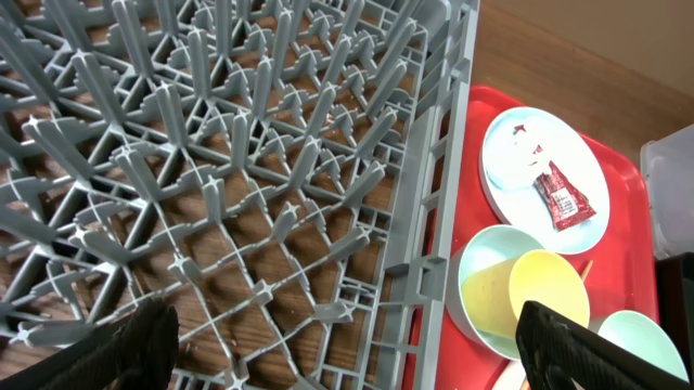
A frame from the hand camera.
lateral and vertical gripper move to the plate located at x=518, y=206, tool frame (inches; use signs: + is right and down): 7.7, 4.5
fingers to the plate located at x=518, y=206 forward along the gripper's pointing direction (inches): 11.2
